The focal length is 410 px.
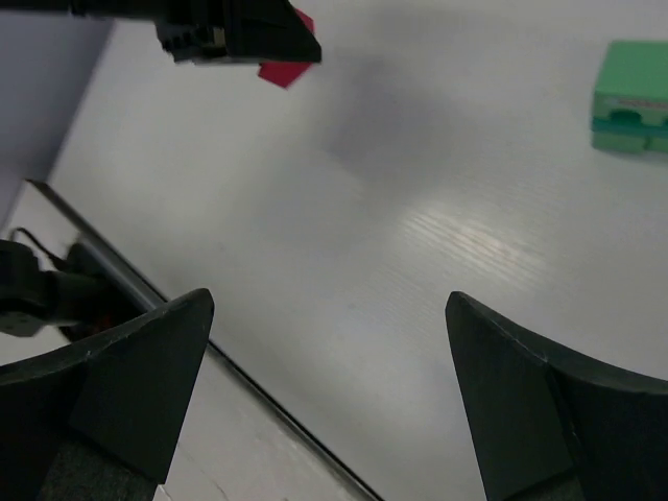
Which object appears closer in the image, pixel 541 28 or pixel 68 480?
pixel 68 480

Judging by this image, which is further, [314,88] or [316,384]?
[314,88]

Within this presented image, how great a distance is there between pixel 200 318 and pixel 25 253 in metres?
0.393

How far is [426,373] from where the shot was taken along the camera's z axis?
0.302 meters

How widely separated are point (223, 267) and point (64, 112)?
1.525 ft

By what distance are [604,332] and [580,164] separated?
0.111 metres

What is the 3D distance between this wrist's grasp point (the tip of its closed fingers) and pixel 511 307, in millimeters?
181

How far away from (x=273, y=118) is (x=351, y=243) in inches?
6.45

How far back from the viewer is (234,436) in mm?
372

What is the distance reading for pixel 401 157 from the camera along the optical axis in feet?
1.116

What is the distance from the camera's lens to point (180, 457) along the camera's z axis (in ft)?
1.320

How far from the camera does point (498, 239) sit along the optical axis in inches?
11.51

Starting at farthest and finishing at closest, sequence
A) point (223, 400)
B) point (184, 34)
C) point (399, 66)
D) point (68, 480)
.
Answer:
point (223, 400)
point (399, 66)
point (184, 34)
point (68, 480)

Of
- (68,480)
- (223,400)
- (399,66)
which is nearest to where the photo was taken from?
(68,480)

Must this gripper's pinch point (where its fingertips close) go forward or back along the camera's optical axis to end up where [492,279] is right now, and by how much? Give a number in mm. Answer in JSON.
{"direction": "forward", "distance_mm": 141}

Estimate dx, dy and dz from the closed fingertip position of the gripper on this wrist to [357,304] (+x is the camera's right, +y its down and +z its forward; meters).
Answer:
(0.017, 0.028, 0.189)

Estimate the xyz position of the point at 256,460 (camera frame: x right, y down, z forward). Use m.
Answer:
(-0.076, 0.187, 0.356)

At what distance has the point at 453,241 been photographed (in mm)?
308

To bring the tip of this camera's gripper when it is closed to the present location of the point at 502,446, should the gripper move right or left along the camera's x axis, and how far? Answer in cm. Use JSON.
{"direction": "right", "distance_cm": 4.4}

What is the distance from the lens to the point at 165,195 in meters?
0.482

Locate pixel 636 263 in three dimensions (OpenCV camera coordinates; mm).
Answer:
(181, 10, 250)

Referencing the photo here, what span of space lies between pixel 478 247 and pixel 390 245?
0.069 meters

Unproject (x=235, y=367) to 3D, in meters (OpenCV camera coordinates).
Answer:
(-0.104, 0.116, 0.395)

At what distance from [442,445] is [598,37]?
30.5 centimetres

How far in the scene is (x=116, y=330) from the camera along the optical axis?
0.103 meters

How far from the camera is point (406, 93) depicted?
1.138 feet

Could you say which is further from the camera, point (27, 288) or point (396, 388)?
point (27, 288)
